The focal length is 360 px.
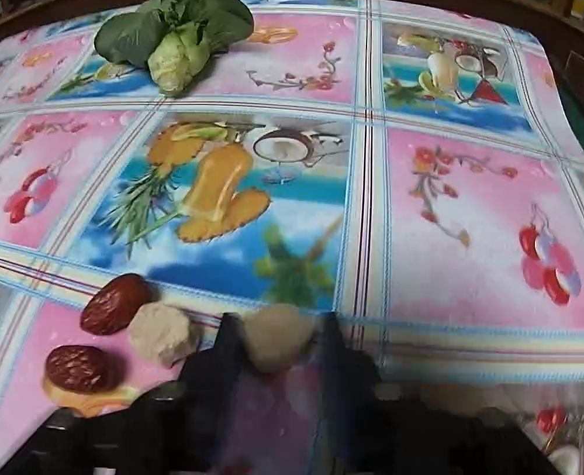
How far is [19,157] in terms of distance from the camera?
0.198 meters

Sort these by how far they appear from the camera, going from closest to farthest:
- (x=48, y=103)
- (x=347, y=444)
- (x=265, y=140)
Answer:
1. (x=347, y=444)
2. (x=265, y=140)
3. (x=48, y=103)

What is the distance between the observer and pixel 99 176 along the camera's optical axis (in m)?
0.180

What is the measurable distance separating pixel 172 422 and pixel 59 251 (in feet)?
0.396

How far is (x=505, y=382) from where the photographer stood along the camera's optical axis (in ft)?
0.366

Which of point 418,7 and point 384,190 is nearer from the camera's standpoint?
point 384,190

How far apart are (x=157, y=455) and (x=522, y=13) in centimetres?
119.4

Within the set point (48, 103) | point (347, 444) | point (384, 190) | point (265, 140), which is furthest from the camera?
point (48, 103)

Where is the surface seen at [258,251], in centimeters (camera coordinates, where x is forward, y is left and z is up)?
(14.9, 1.4, -0.6)

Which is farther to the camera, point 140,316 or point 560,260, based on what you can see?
point 560,260

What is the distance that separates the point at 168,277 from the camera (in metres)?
0.140

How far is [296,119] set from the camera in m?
0.211

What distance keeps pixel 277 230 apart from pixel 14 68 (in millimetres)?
420

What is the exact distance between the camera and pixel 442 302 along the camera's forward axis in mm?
134

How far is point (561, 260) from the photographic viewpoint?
14.6cm

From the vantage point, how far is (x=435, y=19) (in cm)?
27.6

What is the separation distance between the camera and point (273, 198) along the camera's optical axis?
0.554ft

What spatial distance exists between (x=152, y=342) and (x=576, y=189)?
252mm

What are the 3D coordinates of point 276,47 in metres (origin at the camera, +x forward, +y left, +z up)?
(0.272, 0.012, 0.159)

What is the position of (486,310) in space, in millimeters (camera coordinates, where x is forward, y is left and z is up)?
(131, -81, -30)

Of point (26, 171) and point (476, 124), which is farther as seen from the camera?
point (476, 124)

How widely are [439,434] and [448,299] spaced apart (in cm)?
8.0

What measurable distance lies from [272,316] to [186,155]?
11.2 cm
